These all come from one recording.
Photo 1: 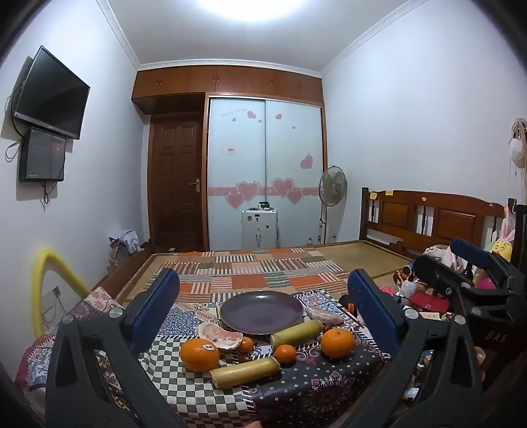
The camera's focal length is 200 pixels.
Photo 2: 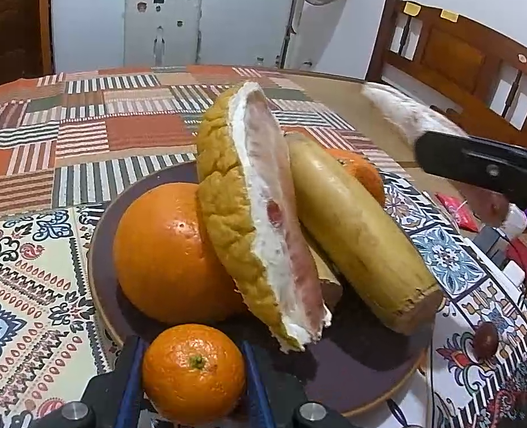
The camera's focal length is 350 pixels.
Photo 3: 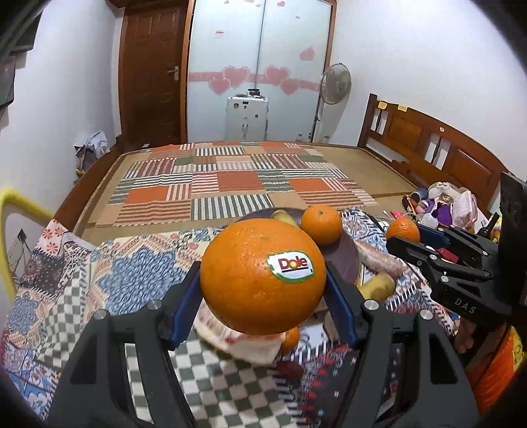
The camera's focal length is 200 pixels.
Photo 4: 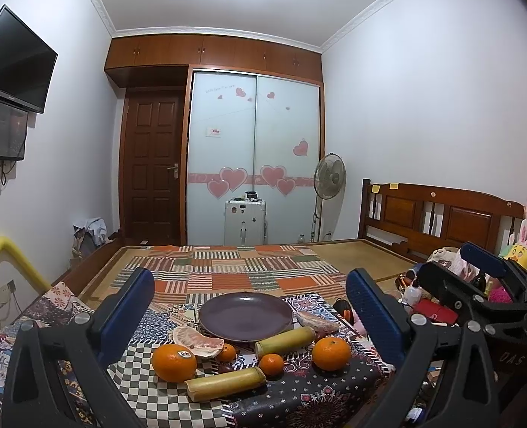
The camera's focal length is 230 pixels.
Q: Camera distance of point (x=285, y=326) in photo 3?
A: It's 8 cm away.
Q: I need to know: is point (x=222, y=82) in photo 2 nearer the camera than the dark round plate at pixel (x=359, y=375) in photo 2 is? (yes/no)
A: no
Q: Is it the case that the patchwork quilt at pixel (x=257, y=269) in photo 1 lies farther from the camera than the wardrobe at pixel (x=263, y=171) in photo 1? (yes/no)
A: no
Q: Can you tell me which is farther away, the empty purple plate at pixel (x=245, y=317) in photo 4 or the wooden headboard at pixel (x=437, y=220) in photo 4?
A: The wooden headboard, it's more distant.
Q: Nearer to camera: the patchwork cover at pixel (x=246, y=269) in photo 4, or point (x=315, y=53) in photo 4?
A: It's the patchwork cover at pixel (x=246, y=269) in photo 4.
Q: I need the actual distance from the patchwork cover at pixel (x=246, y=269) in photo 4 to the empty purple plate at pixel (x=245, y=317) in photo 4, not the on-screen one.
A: Straight line: 75 cm.
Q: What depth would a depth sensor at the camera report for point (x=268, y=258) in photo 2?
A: About 11 cm from the camera.
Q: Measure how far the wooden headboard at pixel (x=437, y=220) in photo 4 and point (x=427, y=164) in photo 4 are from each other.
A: Estimated: 37 cm.
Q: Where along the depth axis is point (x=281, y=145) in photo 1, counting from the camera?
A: Depth: 239 cm.
